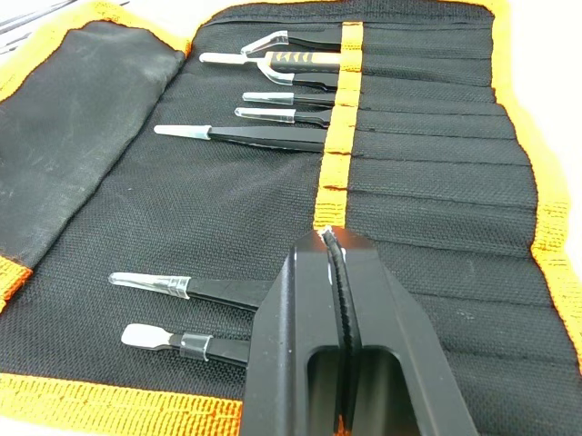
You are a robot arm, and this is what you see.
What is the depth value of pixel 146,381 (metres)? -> 0.093
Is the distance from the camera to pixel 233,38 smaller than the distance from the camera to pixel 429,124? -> no
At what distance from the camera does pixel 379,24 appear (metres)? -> 0.191
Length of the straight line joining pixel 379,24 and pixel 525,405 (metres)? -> 0.183
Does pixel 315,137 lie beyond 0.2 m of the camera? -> no
